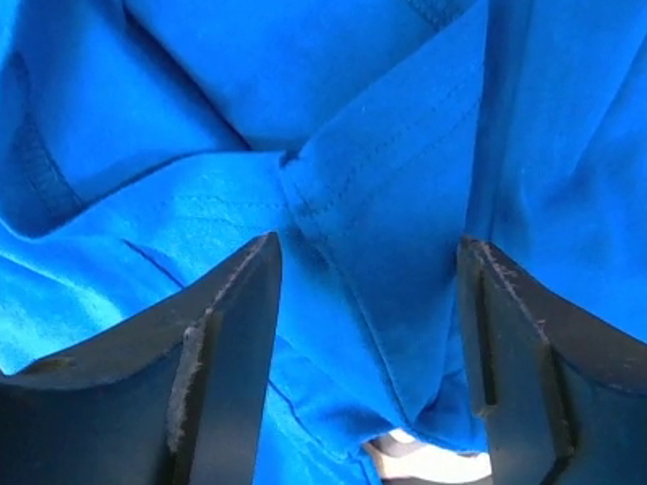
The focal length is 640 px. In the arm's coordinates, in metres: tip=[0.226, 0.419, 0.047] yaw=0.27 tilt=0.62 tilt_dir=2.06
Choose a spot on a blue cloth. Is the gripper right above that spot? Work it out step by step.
Blue cloth: at (373, 23)
Going straight down, the gripper lands at: (370, 252)
Error right in the picture ≈ -0.001 m
Error up in the picture ≈ 0.052 m
Picture right, in the arm's axes = (cos(yaw), sin(yaw)) = (cos(0.27), sin(0.27)) = (0.964, 0.267)
Picture up, in the arm's axes = (-sin(yaw), cos(yaw)) = (-0.267, 0.964)
Move = error right * picture right + error up * picture up = -0.001 * (0.964, 0.267) + 0.052 * (-0.267, 0.964) = (-0.015, 0.050) m
Goal = tip + move = (0.226, 0.419) + (-0.015, 0.050) = (0.211, 0.469) m
Length of the move = sqrt((-0.015)^2 + 0.050^2) = 0.052 m
Lined up (within 0.02 m)? 0.052 >= 0.02, so no
